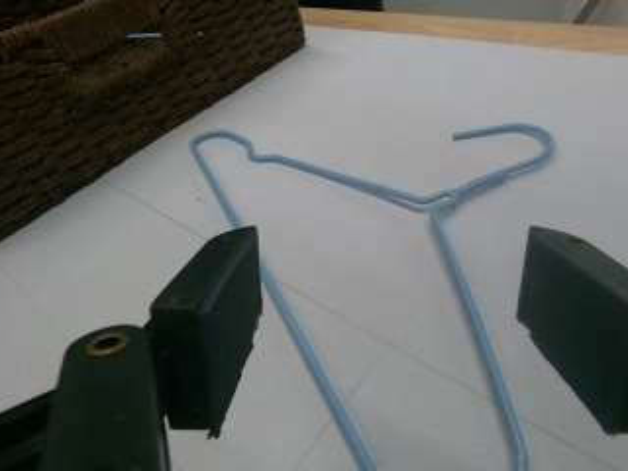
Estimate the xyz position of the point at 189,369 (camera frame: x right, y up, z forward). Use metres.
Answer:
(-0.020, -0.022, 0.073)

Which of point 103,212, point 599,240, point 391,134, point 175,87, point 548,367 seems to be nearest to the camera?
point 548,367

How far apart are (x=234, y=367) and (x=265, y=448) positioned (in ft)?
0.35

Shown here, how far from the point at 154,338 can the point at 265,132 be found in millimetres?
294

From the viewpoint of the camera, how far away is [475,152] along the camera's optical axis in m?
0.27

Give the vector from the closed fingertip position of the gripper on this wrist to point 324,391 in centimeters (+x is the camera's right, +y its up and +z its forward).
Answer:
(-1.4, -6.0, 7.1)

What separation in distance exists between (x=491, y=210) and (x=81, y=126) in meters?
0.31

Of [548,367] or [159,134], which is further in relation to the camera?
[159,134]

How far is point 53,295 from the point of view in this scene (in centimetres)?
27.4

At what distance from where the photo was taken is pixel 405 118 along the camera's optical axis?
31.4cm

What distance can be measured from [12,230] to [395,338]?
0.30 m

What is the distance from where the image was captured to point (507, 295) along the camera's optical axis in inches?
7.51

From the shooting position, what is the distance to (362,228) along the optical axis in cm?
24.5

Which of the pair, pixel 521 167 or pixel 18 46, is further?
pixel 18 46

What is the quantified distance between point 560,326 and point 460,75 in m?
0.30

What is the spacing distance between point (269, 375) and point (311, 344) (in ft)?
0.08

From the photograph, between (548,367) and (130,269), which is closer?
(548,367)

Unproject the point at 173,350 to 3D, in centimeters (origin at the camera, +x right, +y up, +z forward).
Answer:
(-2.3, -1.9, 7.3)

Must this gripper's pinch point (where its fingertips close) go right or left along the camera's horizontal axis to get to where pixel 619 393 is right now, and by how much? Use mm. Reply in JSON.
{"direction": "right", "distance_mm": 32}

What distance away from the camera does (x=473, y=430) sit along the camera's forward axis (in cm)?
15.5

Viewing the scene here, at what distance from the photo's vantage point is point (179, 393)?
0.07 meters

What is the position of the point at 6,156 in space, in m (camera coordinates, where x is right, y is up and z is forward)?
(-0.213, 0.056, 0.316)

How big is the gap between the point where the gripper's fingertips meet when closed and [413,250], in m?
0.12

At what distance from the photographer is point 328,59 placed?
0.42 m

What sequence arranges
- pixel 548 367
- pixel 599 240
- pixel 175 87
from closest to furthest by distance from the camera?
pixel 548 367, pixel 599 240, pixel 175 87

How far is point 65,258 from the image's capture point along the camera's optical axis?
298 mm

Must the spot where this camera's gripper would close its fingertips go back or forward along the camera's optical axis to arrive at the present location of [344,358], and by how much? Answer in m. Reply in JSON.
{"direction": "forward", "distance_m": 0.080}
